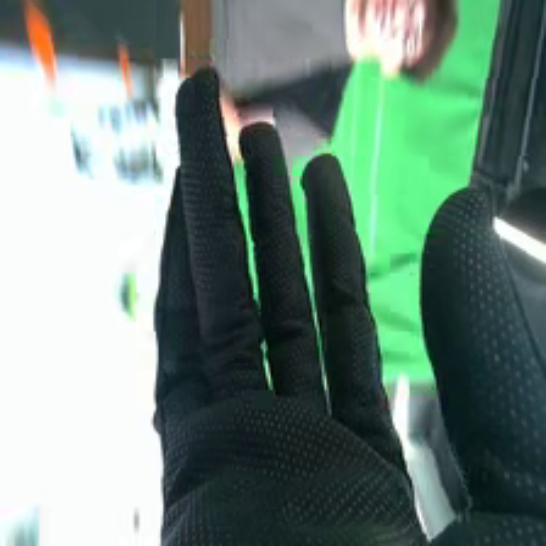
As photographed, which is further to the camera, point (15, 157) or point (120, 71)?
point (120, 71)

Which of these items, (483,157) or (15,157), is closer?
(15,157)

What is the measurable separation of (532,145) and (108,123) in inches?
102.04

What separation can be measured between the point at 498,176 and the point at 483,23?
3.553 feet

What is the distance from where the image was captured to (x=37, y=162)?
6.88 inches

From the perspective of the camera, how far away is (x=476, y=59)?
127.2 cm

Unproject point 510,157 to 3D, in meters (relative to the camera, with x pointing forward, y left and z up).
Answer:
(1.965, -1.692, 0.462)

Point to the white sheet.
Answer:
(74, 305)

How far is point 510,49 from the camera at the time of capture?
1.933m

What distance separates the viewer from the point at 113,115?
0.809 feet

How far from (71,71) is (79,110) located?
0.016 meters

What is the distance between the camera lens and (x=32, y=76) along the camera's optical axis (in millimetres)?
169

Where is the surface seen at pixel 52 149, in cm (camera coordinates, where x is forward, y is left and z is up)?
(18.5, 15.1, 4.6)

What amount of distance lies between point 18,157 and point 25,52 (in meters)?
0.036

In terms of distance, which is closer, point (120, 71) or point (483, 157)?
point (120, 71)

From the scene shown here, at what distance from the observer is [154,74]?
317mm

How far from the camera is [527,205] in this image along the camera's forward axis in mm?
1906

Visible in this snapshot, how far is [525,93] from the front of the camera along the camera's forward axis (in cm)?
188.6
